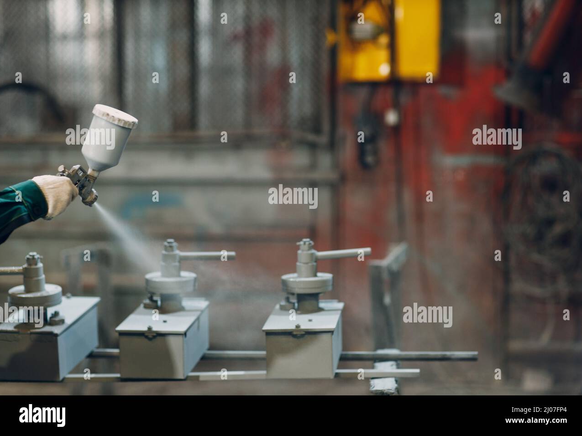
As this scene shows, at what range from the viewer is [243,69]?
5017mm

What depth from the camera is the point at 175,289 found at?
192 cm

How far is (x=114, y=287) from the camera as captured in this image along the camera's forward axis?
204 inches

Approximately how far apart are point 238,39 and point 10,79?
1.99 metres

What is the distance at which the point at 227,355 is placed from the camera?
6.78ft

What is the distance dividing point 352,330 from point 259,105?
202 cm

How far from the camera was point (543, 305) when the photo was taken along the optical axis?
4806mm

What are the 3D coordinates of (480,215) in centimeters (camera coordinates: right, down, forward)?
(152, -2, 483)

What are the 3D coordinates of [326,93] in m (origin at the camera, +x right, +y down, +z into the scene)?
(0.29, -1.01, 4.88)

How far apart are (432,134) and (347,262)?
1244mm

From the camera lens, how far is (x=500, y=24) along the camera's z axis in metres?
4.71

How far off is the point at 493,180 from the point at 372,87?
1.22 metres

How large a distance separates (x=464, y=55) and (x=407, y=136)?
77 cm

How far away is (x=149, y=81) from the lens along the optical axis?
5125mm

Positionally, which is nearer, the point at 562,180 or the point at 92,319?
the point at 92,319

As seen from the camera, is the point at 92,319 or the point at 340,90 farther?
the point at 340,90

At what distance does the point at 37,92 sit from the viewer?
17.0 feet

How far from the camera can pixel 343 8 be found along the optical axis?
4.64 m

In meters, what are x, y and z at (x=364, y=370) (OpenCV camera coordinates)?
(0.24, 0.49, 1.94)

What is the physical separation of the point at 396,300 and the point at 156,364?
1798 mm
